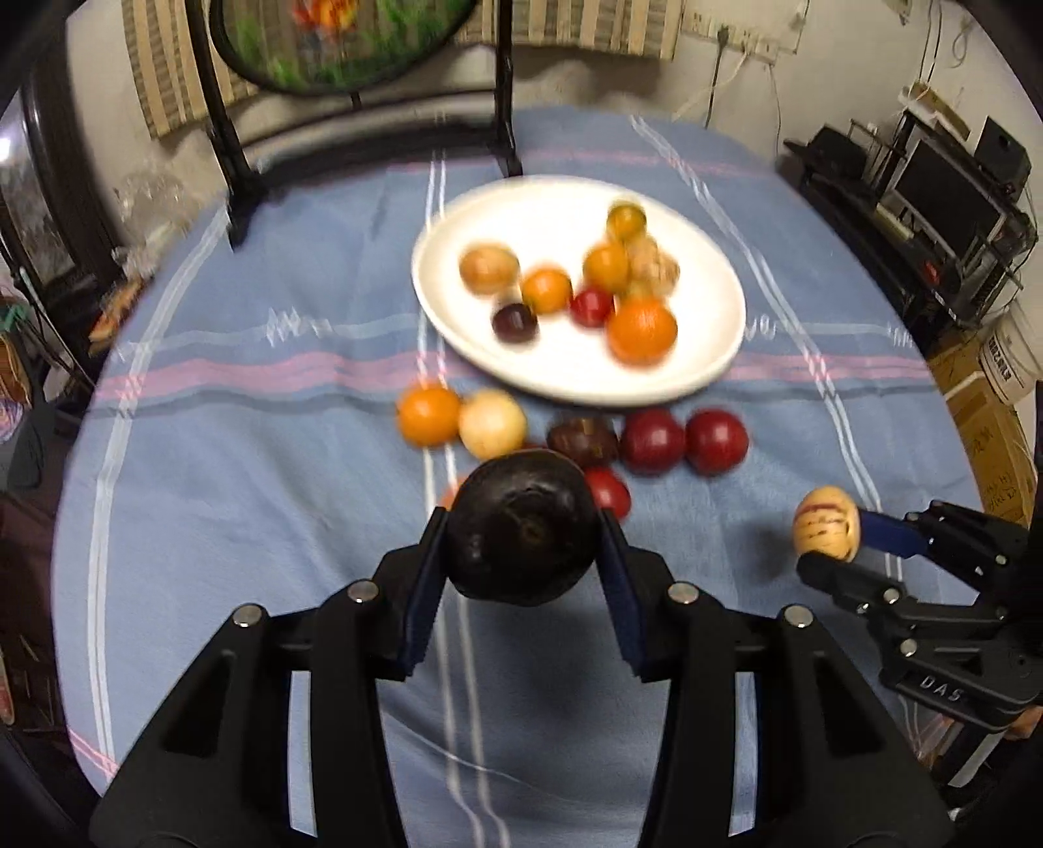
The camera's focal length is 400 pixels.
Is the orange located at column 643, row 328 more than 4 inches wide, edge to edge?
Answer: no
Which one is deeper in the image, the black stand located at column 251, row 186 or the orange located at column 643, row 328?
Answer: Looks like the black stand.
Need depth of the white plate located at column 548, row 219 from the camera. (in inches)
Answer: 13.4 inches from the camera.
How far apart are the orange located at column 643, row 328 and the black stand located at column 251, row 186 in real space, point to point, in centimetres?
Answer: It comes to 49.0 centimetres.
